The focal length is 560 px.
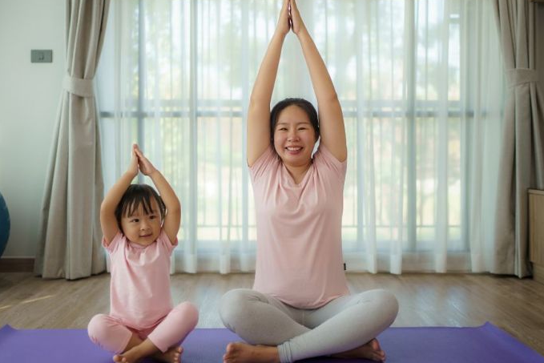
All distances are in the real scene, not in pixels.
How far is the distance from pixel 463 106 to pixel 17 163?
3001mm

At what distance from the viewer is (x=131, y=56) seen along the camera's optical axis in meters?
3.70

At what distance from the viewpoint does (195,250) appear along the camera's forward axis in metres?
3.69

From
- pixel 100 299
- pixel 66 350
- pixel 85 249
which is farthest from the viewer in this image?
pixel 85 249

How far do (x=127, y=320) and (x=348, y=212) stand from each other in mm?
2096

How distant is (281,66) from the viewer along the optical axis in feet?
12.1

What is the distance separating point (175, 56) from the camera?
146 inches

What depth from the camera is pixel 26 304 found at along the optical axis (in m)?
2.85

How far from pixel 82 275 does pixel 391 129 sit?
2.19 meters

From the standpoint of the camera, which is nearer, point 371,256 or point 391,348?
point 391,348

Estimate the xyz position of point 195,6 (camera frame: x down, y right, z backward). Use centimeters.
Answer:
(-116, -50, -370)

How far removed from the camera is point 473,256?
365cm

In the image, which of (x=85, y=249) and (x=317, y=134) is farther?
(x=85, y=249)

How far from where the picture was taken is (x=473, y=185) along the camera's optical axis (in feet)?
12.1

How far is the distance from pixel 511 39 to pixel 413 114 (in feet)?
2.55

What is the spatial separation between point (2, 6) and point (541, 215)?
371cm

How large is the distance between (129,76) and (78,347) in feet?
6.83

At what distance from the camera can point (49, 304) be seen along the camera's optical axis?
9.32 feet

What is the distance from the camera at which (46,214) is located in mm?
3605

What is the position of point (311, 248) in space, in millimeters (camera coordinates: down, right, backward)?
(237, 138, -1975)

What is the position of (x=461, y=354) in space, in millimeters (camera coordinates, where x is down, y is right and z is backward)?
(624, 685, -2020)

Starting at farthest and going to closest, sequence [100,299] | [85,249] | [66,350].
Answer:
[85,249], [100,299], [66,350]
